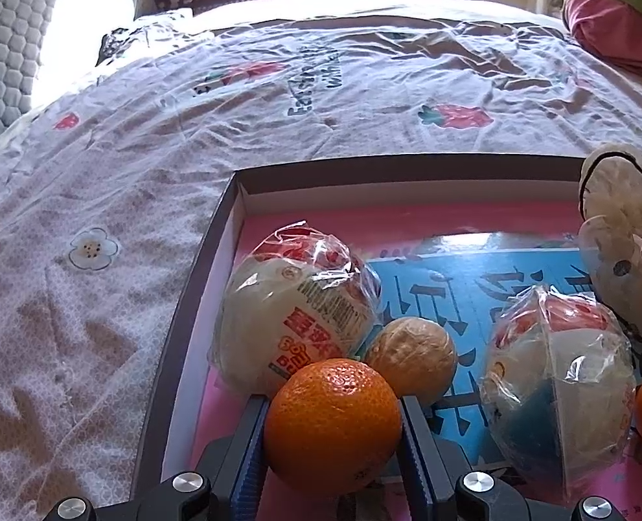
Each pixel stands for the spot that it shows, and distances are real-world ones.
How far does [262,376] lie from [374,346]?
0.128ft

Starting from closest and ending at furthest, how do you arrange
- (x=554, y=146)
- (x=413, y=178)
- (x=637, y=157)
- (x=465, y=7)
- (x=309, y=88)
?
1. (x=637, y=157)
2. (x=413, y=178)
3. (x=554, y=146)
4. (x=309, y=88)
5. (x=465, y=7)

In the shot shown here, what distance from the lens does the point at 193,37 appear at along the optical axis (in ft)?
2.39

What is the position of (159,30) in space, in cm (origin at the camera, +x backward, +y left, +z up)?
(-74.4, 36.4, 52.9)

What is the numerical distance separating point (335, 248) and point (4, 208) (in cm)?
34.3

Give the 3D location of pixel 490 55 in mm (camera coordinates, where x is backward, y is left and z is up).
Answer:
(-495, -242, 308)

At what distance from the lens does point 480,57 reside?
0.49m

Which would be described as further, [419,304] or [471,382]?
[419,304]

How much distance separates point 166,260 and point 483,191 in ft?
0.64

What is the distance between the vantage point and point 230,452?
8.6cm

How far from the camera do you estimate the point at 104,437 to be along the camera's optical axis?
135mm

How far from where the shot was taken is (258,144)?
318mm

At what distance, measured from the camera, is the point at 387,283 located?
190mm

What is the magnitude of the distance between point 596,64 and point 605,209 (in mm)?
541

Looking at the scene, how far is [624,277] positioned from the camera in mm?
141

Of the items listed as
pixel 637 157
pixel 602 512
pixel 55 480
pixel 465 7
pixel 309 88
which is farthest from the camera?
pixel 465 7

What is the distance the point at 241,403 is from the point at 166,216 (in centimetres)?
15.2

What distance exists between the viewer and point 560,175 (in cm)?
22.7

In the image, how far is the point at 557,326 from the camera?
0.10m

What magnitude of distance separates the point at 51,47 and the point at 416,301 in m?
1.07

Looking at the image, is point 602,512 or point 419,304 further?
point 419,304

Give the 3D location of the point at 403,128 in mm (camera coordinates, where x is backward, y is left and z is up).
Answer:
(-325, -70, 114)

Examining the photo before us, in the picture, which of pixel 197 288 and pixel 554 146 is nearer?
pixel 197 288
